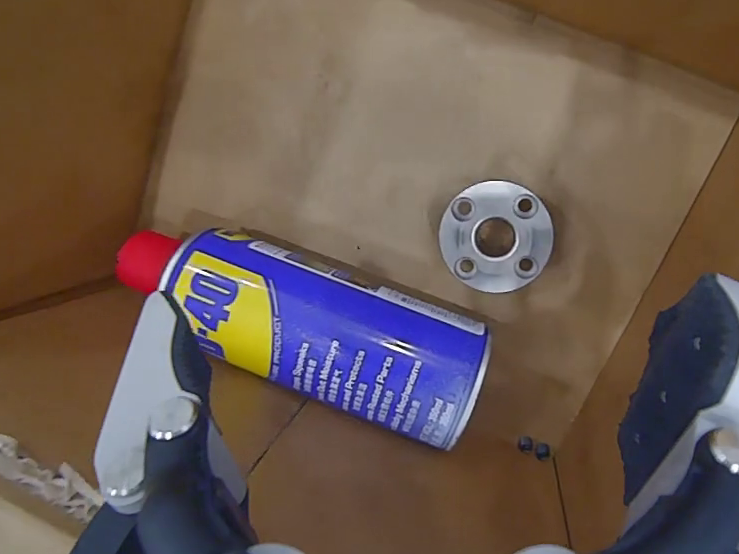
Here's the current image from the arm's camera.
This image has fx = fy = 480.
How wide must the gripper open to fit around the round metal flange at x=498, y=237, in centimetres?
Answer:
My estimate is 6 cm.
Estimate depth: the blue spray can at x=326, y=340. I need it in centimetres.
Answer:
About 22 cm.
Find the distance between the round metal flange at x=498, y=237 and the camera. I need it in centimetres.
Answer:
Close to 24 cm.
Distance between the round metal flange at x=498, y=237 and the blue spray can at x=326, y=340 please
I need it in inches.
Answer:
Close to 4 in.
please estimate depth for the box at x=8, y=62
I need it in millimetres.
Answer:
Depth: 179 mm.
